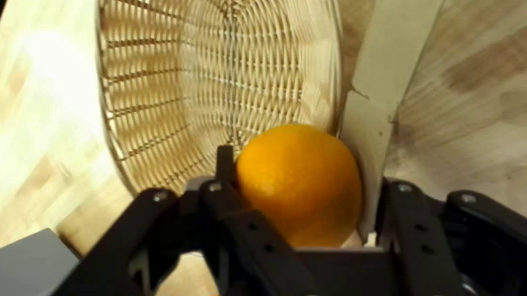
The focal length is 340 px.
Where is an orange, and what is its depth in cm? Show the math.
Location: (298, 176)
Opposite edges: (258, 135), (353, 230)
Size in the image = sqrt((353 - 258)^2 + (230 - 135)^2) = 134 px
Physical size ≈ 5.1 cm
Distance from the camera = focal length * physical size / size in the image = 340 * 5.1 / 134 = 12.9 cm
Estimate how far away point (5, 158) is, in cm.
49.6
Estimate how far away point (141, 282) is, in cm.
9.0
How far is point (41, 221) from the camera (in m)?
0.491
